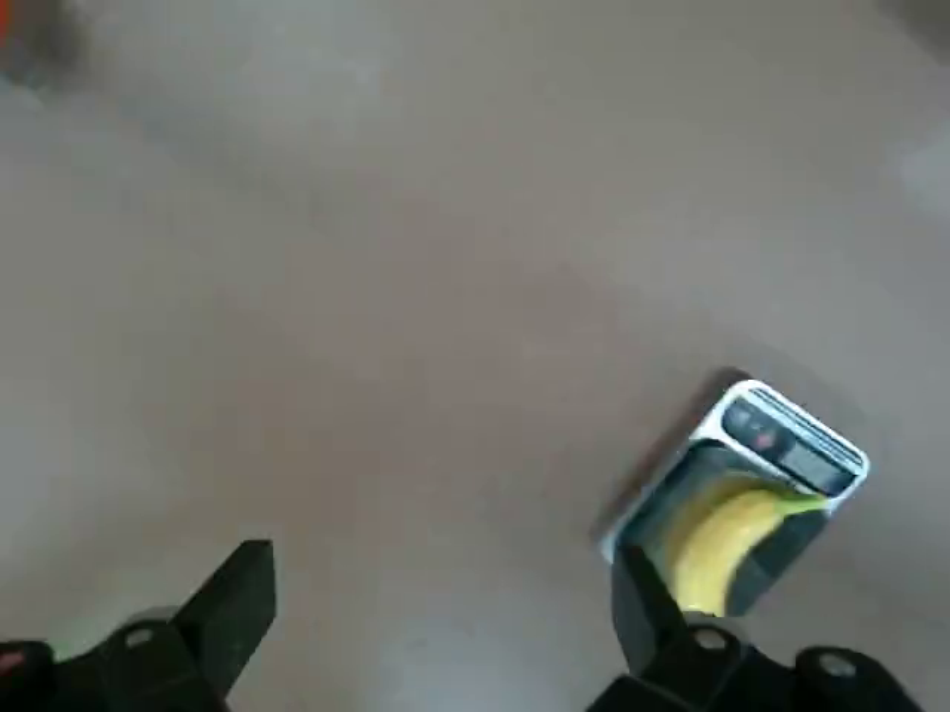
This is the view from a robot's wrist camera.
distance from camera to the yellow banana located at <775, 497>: 0.48 m.
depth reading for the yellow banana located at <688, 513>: 0.49 m.
